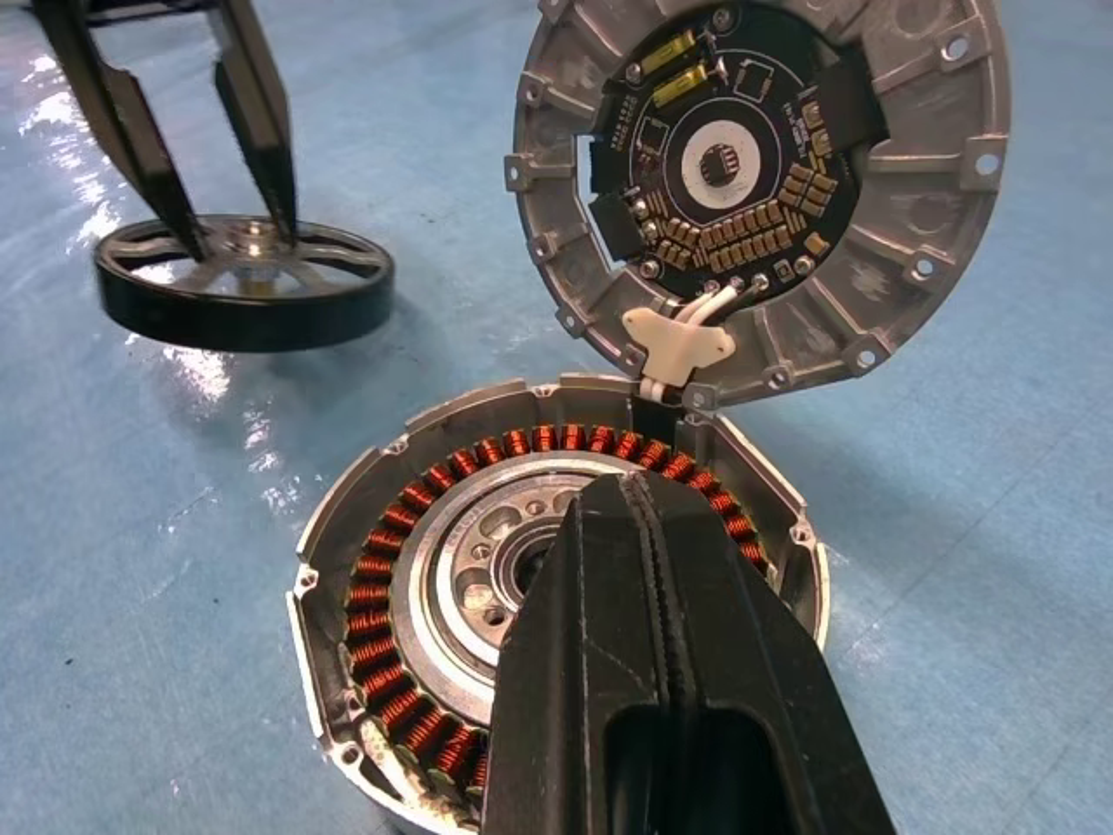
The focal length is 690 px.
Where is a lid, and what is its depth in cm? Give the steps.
Location: (783, 166)
Endpoints: (519, 204), (992, 204)
Apparent span = 992 - 519 = 473 px
Physical span ≈ 9.1 cm
Distance = focal length · physical span / apparent span = 690 · 9.1 / 473 = 13.3 cm
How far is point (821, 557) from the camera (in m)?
0.123
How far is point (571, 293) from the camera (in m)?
0.158
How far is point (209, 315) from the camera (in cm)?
18.1
